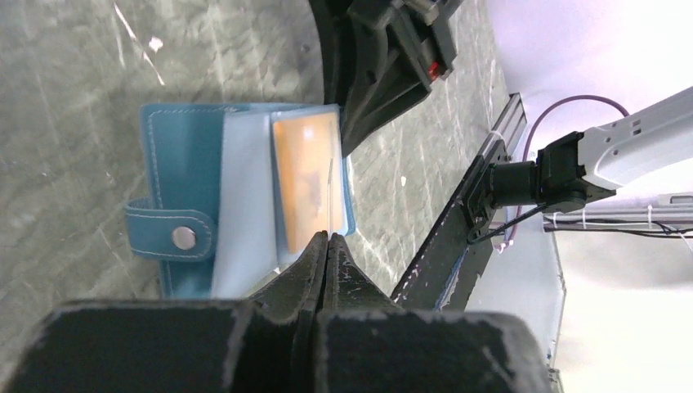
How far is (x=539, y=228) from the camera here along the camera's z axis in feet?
2.476

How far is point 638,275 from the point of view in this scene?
0.932m

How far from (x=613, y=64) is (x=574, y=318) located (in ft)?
2.774

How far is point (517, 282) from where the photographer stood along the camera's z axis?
2.032 feet

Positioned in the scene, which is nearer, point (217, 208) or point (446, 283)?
point (217, 208)

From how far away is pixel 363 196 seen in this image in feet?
1.014

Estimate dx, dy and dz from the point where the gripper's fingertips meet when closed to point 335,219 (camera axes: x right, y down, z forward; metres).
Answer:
(-0.001, -0.002, 0.106)

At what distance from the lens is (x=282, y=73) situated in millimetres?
249

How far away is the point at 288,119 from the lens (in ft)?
0.679

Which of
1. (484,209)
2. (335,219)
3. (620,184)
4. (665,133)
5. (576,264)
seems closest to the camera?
(335,219)

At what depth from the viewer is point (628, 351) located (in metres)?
1.080

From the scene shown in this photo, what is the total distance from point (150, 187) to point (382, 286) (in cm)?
22.1

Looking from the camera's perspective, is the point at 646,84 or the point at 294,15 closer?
the point at 294,15

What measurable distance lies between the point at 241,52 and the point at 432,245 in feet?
0.909

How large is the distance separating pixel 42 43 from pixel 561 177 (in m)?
0.480

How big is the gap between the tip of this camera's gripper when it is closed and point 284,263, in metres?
0.087

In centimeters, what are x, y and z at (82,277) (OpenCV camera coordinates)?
(-11.7, 3.5, 15.5)

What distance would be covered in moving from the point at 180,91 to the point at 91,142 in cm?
5.3

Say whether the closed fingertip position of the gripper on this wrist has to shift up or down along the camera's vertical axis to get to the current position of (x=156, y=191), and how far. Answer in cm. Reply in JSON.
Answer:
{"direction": "up", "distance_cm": 2.0}

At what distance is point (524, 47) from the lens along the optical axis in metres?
0.657

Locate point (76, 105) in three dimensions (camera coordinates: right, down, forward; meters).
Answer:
(-0.121, -0.042, 0.157)

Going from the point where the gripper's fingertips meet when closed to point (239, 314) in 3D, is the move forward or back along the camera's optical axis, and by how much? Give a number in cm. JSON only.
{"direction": "back", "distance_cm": 11.5}

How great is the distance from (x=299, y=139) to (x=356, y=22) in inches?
2.88

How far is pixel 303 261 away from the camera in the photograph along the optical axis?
0.354 ft

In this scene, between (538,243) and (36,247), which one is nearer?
(36,247)

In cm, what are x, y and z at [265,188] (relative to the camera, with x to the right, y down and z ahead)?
(-4.5, -0.6, 20.0)

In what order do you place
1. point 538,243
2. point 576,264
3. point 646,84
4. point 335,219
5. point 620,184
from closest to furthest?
point 335,219 → point 620,184 → point 646,84 → point 538,243 → point 576,264
